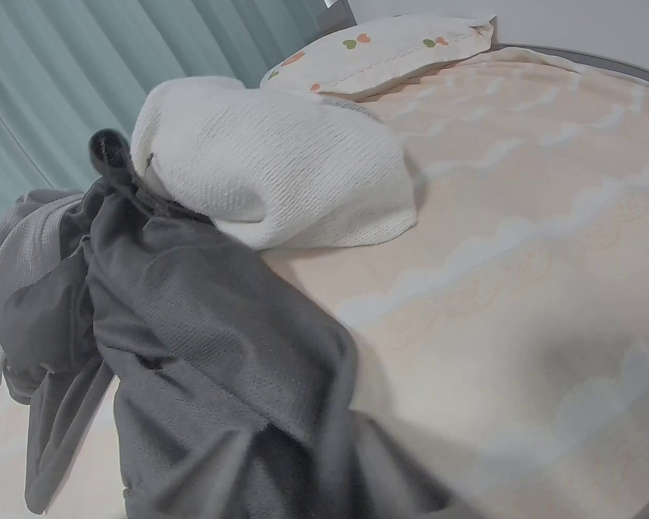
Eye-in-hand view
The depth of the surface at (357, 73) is 365 millimetres.
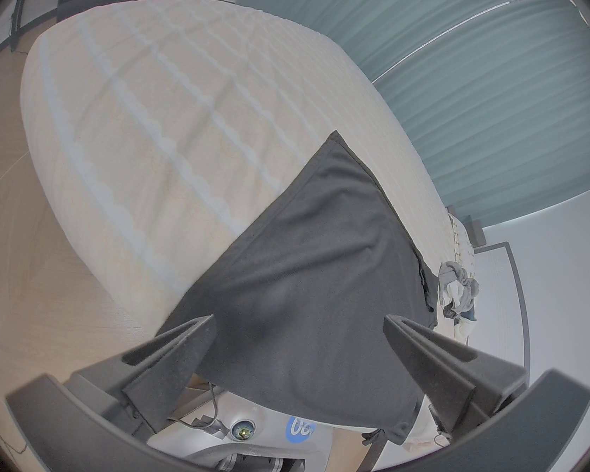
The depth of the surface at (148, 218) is 129 millimetres.
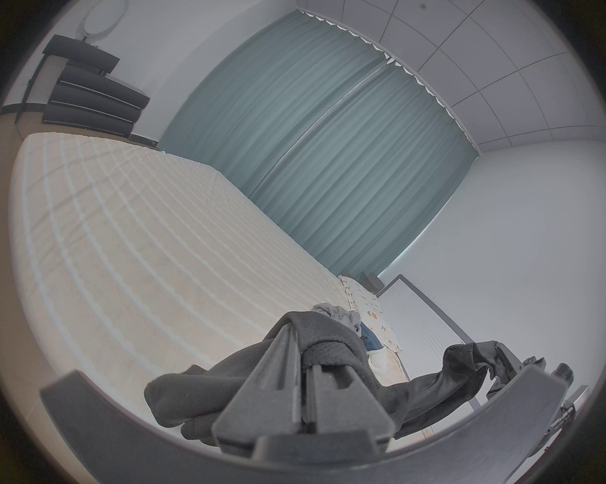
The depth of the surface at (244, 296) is 471 millimetres.
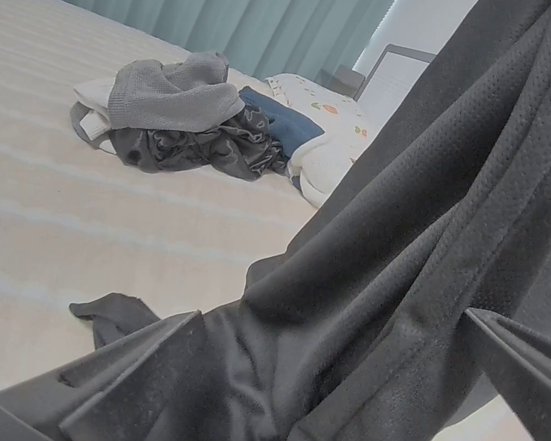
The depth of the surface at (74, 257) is 216 millimetres.
